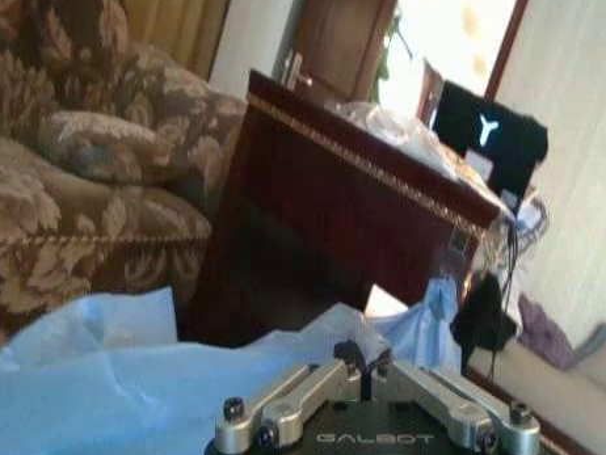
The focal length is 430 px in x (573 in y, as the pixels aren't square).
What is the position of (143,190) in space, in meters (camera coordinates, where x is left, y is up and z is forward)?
(0.453, 0.079, 1.263)

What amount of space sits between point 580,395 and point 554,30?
1.545 metres

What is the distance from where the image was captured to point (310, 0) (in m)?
2.787

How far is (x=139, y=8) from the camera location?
2.759 metres

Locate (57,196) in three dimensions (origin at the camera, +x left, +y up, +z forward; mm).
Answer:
(520, 51, 951)

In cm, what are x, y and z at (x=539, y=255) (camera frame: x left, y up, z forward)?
(-140.0, -12.4, 240.6)

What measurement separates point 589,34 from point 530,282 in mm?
1123

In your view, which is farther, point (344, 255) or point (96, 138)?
point (96, 138)

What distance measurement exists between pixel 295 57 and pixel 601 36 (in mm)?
1818

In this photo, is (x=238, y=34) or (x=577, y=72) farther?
(x=238, y=34)

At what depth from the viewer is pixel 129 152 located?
123.3 cm

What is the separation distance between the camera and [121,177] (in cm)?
121.0

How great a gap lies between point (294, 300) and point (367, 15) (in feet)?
7.808

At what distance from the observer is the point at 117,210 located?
1068mm

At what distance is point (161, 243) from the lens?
1.146 meters

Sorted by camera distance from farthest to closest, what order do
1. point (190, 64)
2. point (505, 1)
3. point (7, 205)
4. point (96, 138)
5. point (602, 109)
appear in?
point (190, 64)
point (505, 1)
point (602, 109)
point (96, 138)
point (7, 205)

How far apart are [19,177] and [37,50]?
602mm

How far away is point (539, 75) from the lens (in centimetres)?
240.3

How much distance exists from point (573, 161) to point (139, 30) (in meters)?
2.727

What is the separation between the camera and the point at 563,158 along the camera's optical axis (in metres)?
2.339

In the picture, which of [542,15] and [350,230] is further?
[542,15]

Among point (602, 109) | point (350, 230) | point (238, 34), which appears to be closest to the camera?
point (350, 230)

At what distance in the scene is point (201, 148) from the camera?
143.6cm
